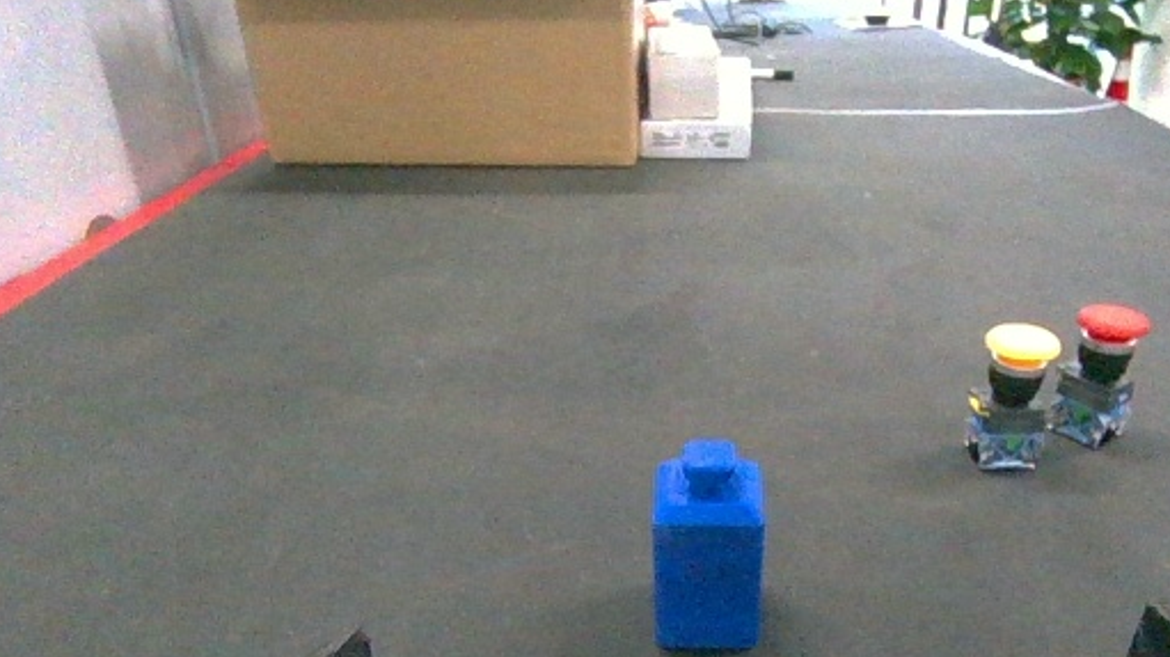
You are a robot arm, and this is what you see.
The way the white box seen at <722, 138> must go, vertically in the frame, to land at the red strip is down.
Sliding the red strip over to the deep blue bin seen at <706, 493> would move it in the image in this vertical direction: down.
Since the red strip won't move, the deep blue bin seen at <706, 493> must go to the left in the image to meet it.
toward the deep blue bin seen at <706, 493>, the camera-relative depth direction for the red strip: closer
compared to the red strip, the white box seen at <722, 138> is more to the right in this shot.
